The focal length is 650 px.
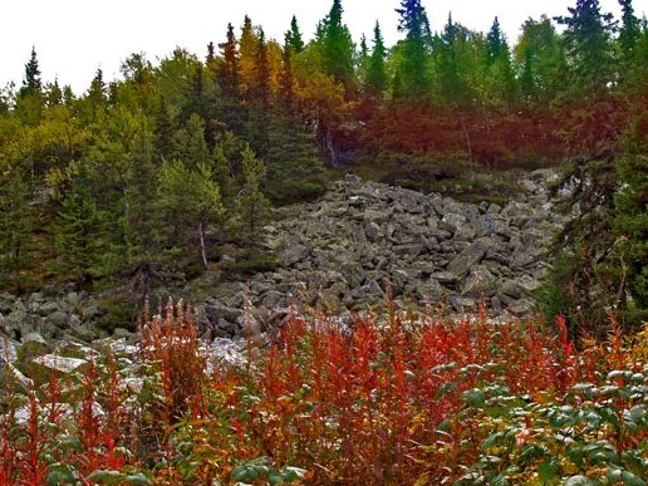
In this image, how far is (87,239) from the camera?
34.7 meters

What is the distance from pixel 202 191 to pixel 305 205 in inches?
421

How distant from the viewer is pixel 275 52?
182ft

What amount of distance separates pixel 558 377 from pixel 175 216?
29.6m

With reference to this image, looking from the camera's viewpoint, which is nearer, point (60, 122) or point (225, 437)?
point (225, 437)

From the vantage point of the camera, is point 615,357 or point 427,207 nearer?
point 615,357

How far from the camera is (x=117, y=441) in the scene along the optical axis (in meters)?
4.77

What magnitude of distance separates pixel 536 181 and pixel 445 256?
58.0 feet

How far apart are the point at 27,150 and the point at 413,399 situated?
176 ft

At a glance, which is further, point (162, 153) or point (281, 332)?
point (162, 153)

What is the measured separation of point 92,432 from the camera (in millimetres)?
3313

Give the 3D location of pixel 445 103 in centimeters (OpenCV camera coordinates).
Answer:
(915, -1054, 4967)

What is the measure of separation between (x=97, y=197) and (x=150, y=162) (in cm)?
1385

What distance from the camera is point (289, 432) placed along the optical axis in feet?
12.7

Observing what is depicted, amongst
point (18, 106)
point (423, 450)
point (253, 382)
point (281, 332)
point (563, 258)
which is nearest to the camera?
point (423, 450)

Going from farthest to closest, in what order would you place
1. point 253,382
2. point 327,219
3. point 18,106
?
point 18,106
point 327,219
point 253,382

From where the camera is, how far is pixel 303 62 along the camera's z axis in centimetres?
5702

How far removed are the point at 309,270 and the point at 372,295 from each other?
4.62m

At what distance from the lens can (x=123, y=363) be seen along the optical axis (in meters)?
5.92

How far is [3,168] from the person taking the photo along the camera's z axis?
49620mm

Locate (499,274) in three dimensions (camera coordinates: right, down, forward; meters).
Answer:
(7.76, 1.39, 29.13)

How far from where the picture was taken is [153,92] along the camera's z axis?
57.0 metres

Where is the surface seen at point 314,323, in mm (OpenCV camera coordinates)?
(-92, 773, 6293)
